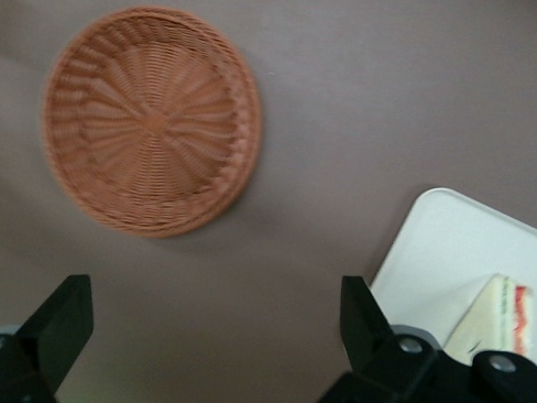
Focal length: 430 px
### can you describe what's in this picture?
a round reddish-brown wicker basket sits at the upper left on a plain greyish surface. at the lower right there's a white tray with a pale wedge that looks like a sandwich, with red and green along it. two black gripper fingers poke in from the bottom edge.

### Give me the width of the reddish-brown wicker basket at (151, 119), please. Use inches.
11.5 inches.

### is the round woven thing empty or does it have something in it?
it's empty.

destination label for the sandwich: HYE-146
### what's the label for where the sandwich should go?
HYE-146

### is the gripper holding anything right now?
no, there's nothing between its two black fingers.

